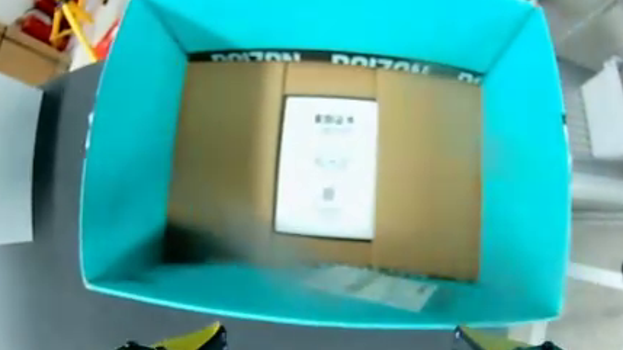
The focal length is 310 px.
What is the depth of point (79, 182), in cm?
34.4
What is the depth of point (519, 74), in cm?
24.4
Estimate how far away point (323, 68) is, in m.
0.341
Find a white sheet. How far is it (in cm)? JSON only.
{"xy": [326, 167], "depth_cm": 34.4}
